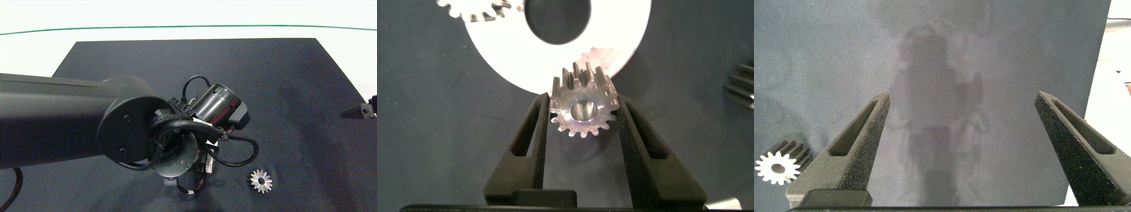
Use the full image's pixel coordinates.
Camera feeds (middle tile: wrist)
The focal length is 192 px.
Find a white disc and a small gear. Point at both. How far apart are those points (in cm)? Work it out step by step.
White disc: pixel (495, 53), depth: about 15.4 cm
Small gear: pixel (582, 109), depth: about 11.7 cm
Gap across the image: about 8.1 cm
Depth gap = 15.4 - 11.7 = 3.7 cm
Total distance = sqrt(gap across the image^2 + depth gap^2) = sqrt(8.1^2 + 3.7^2) = 8.9 cm
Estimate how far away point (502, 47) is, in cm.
15.2
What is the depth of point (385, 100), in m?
0.170
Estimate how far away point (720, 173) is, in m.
0.240
